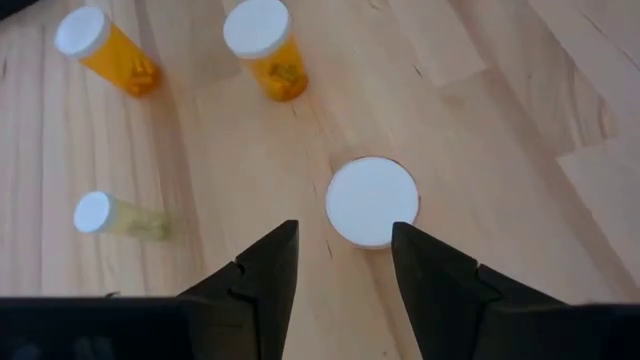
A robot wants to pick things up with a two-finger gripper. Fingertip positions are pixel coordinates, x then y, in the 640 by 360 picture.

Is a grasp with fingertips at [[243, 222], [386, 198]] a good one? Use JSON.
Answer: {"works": false, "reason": "finger_hits_object"}

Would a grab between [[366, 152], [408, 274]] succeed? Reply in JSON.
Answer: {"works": true}

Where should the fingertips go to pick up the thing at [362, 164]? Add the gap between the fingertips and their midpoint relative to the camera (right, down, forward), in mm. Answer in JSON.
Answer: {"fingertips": [[319, 226], [432, 199]], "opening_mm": 66, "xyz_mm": [30, 17, 185]}

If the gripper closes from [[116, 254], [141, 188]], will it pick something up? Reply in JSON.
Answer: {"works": true}

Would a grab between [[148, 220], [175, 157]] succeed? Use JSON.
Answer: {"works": false, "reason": "finger_hits_object"}

